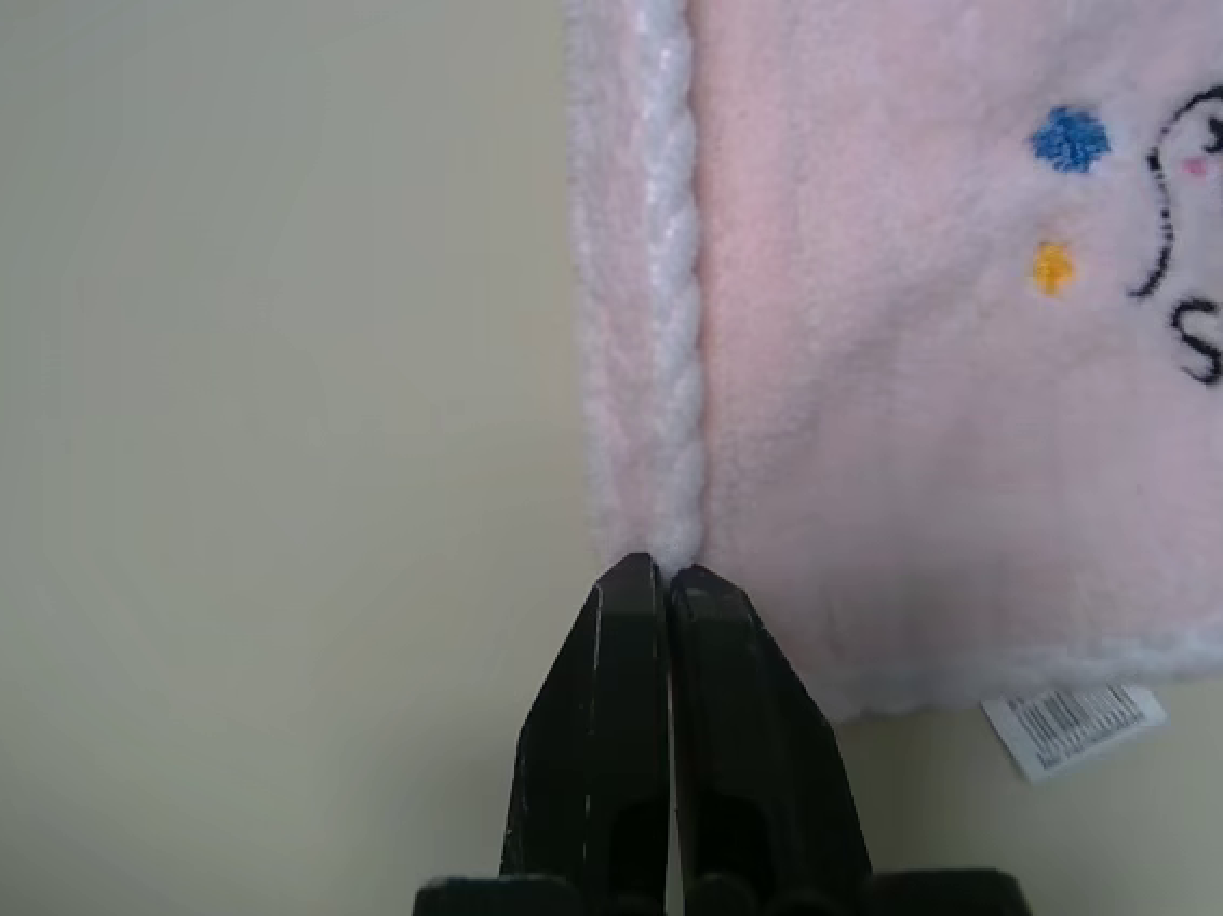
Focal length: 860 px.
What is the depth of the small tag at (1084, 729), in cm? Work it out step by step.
True size ~ 2.9 cm
Opposite edges: (1002, 743), (1167, 716)
Apparent size = sqrt((1167 - 1002)**2 + (743 - 716)**2) = 167 px
Distance = focal length * true size / apparent size = 860 * 2.9 / 167 = 14.9 cm
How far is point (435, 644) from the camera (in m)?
0.14
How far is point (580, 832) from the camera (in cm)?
7.8
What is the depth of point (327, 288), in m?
0.14
